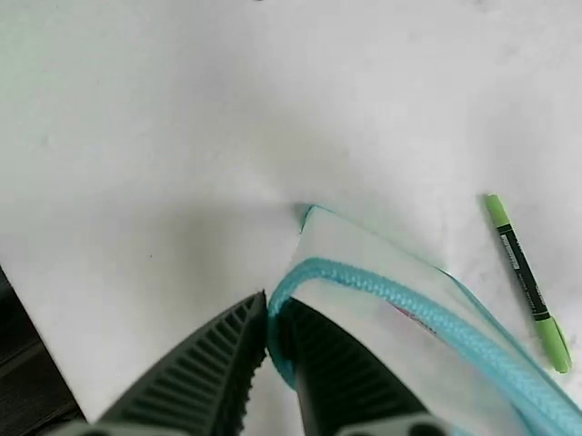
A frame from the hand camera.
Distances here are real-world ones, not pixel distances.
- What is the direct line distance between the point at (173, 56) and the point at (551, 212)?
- Approximately 320 millimeters.
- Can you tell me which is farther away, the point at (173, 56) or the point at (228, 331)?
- The point at (173, 56).
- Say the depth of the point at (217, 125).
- Approximately 316 millimeters.
